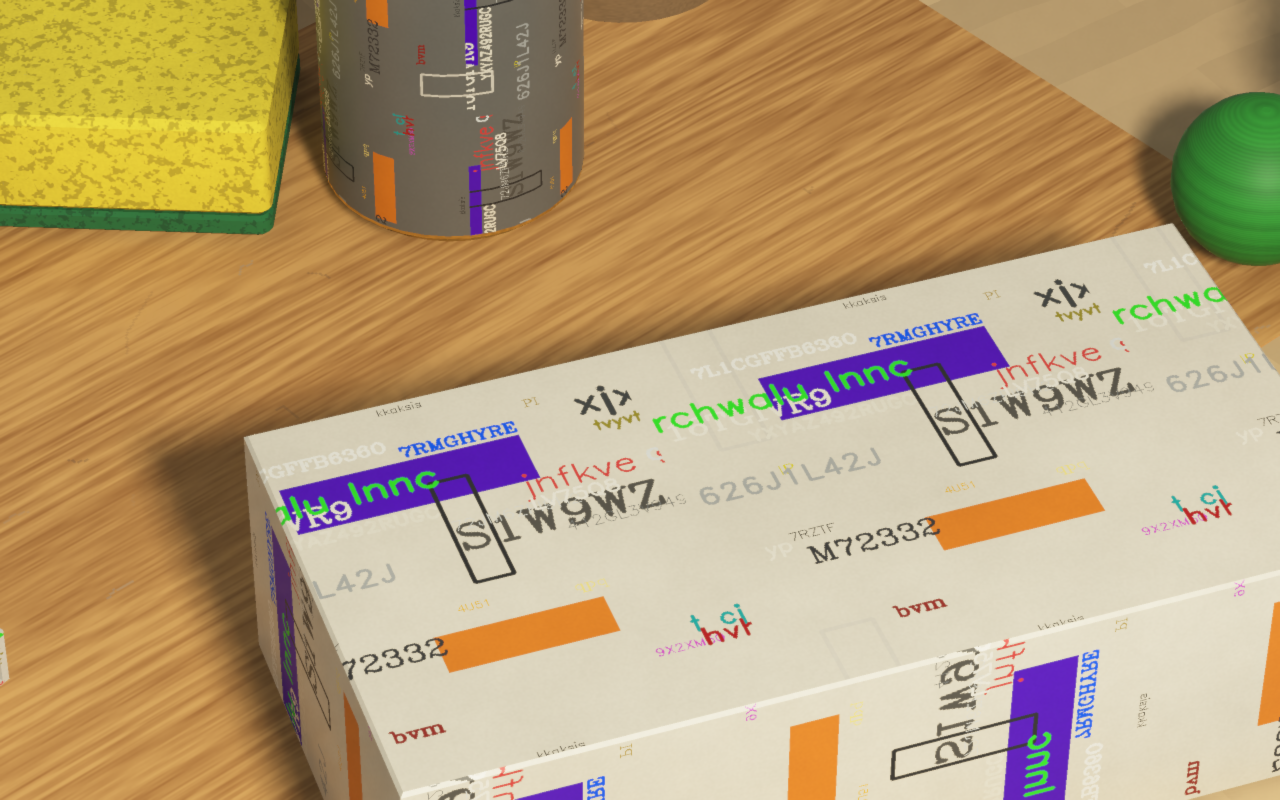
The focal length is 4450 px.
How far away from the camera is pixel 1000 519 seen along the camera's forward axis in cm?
94.0

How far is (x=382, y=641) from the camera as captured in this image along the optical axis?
0.911 metres

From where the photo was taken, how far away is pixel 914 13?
46.51 inches

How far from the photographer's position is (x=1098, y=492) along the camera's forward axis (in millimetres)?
946

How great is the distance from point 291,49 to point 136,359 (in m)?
0.107

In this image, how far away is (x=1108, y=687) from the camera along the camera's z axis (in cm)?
93.3

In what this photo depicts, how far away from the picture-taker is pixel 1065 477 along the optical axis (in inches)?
37.39

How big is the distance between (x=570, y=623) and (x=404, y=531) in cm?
4.5

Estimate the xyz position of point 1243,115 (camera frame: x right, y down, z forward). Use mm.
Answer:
(147, -69, 1080)

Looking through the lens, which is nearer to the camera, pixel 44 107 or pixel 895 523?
pixel 895 523

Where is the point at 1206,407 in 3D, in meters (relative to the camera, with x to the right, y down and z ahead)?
(0.123, 0.002, 0.967)

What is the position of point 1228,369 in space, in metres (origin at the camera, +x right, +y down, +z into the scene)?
(0.129, -0.007, 0.976)

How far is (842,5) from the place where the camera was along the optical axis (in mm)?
1184

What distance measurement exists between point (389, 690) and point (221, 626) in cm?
11.4

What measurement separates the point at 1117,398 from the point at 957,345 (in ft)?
0.125

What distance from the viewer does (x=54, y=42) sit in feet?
3.649

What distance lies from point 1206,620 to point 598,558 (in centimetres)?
12.8

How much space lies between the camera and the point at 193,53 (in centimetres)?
110.9

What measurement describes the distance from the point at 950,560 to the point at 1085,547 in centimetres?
2.9

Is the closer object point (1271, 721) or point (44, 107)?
point (1271, 721)

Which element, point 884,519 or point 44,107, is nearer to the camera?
point 884,519
